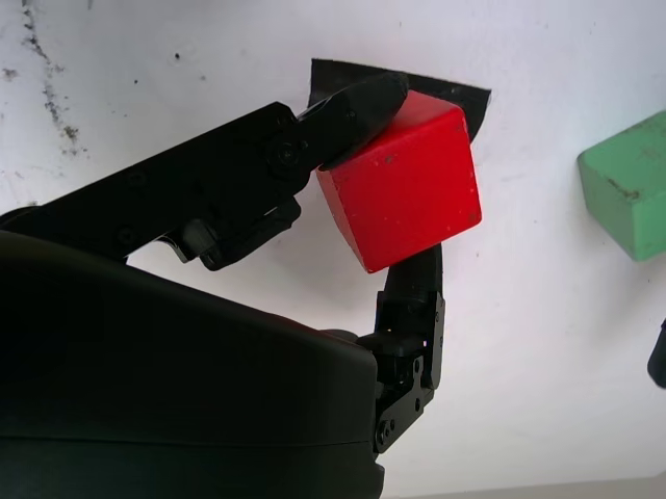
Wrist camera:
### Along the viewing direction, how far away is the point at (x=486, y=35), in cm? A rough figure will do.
17

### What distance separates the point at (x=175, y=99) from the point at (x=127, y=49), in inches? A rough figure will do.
1

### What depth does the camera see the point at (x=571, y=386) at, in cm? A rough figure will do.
42

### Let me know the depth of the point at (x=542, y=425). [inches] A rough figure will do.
19

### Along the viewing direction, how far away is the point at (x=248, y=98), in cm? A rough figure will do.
18

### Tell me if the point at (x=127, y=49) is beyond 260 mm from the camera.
No

